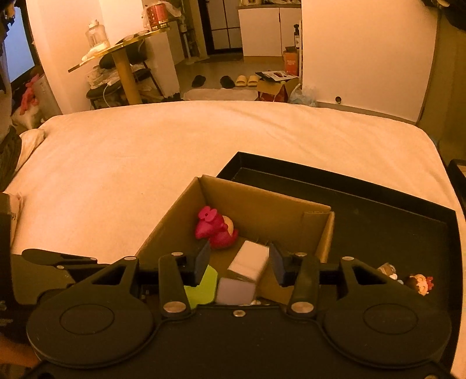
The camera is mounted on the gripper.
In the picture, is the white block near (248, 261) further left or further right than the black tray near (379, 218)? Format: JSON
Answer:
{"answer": "left"}
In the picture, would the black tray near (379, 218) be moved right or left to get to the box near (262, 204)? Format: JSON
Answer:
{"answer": "left"}
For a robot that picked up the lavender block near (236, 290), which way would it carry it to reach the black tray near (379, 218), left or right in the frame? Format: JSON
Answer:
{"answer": "right"}
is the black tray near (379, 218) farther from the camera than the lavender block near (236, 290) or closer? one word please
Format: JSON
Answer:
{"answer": "farther"}
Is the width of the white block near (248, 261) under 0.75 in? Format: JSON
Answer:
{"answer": false}
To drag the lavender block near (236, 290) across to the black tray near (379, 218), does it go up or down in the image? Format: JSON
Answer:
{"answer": "up"}
